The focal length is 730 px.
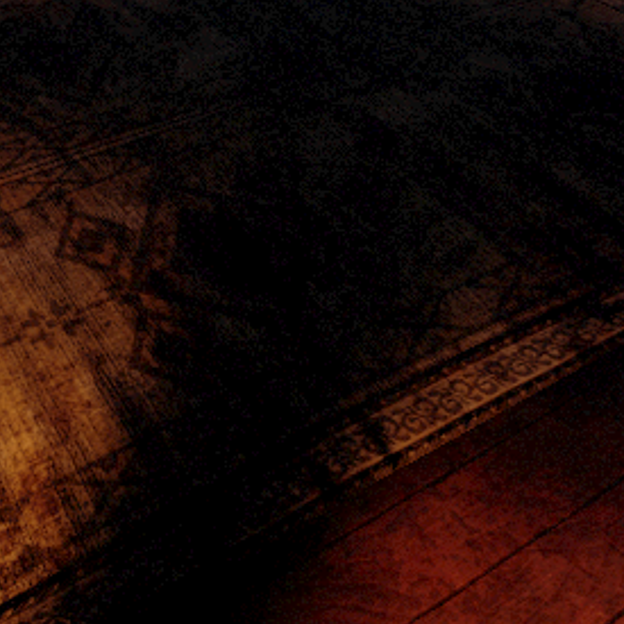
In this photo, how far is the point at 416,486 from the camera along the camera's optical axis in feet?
6.82

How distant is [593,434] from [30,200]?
204 cm

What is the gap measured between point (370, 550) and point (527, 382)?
76cm

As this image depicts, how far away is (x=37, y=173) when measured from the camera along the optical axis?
2725mm

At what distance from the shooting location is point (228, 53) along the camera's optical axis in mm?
3475

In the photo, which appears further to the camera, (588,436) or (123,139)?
(123,139)

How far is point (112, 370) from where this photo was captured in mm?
2141

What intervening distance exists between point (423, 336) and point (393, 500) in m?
0.57

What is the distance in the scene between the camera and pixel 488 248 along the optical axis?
271 cm

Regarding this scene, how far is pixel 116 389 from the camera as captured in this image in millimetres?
2098

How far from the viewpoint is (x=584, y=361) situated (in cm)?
244

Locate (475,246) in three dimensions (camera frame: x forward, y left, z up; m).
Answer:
(2.71, -0.55, 0.23)

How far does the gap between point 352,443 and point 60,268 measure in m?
1.15

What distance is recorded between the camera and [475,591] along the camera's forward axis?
1.90 meters

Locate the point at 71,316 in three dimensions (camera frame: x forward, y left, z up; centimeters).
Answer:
(226, 79, -1)

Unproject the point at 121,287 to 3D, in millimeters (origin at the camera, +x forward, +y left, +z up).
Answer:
(2374, 652, 85)

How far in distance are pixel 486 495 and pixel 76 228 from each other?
1.61 meters

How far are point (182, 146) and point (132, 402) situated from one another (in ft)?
4.21

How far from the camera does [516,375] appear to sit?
236 centimetres
